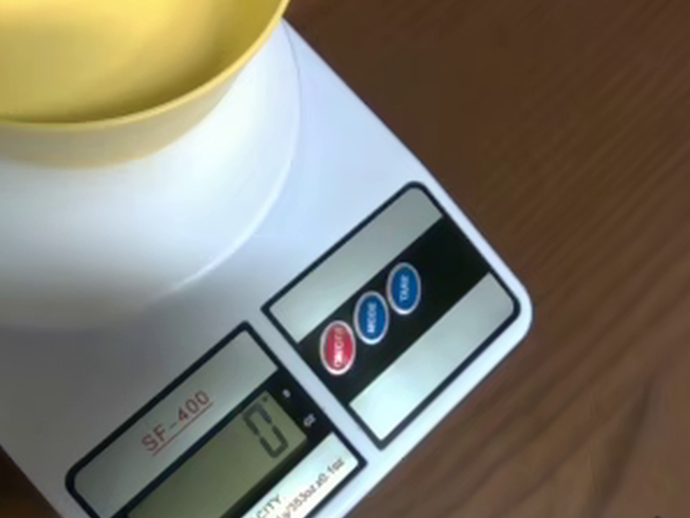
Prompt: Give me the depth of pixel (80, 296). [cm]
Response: 19.9

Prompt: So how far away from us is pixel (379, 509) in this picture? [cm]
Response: 22.8

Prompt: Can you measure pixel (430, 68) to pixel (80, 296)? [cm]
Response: 15.8

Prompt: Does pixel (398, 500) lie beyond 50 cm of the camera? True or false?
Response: false

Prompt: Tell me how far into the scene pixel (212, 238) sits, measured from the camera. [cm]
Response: 21.1

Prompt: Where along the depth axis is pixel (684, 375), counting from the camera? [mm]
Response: 267

